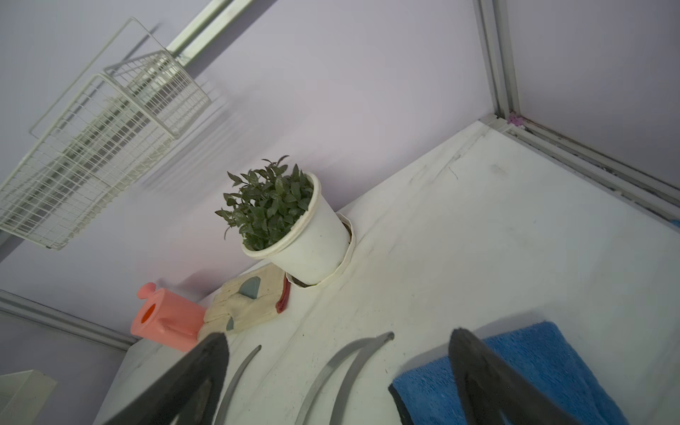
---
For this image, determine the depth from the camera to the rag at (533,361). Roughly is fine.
~22 cm
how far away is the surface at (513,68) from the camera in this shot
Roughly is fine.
~43 cm
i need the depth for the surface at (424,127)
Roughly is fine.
~50 cm
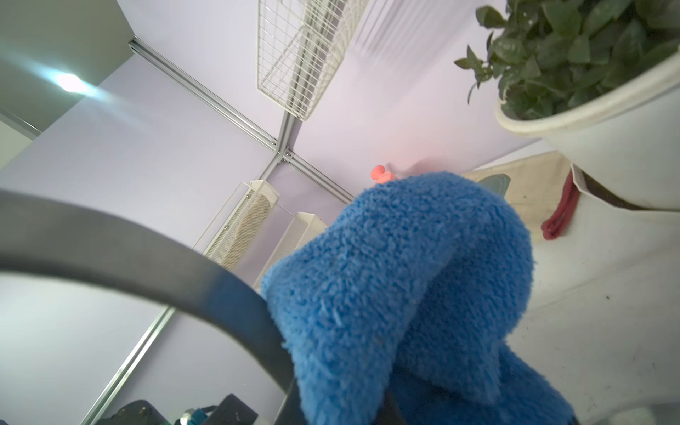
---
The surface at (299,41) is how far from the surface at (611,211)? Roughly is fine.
~48 cm
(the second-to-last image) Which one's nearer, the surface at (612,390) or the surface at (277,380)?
the surface at (612,390)
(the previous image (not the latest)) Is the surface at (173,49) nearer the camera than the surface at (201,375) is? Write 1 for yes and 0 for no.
0
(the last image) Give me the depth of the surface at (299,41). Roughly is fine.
~43 cm
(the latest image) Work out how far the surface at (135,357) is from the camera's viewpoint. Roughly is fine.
~61 cm
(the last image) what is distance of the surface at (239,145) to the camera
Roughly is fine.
~82 cm
